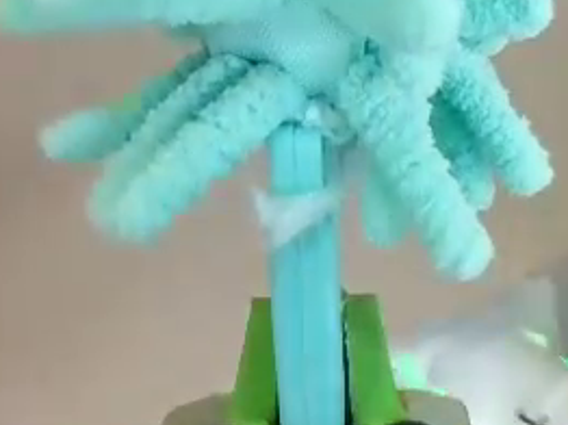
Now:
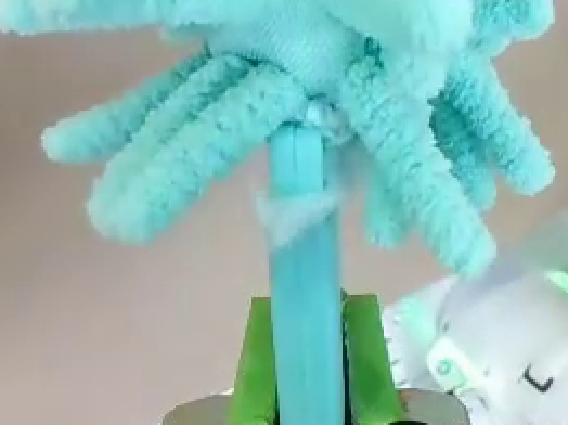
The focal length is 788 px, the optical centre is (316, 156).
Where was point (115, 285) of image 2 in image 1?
[168, 298]
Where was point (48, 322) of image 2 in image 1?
[101, 329]
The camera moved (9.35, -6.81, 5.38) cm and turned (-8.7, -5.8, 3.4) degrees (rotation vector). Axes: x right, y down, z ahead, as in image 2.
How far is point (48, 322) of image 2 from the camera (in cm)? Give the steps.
Match in image 1: (101, 329)
Lens distortion: too large to triangulate
Estimated depth ≈ 52.1 cm
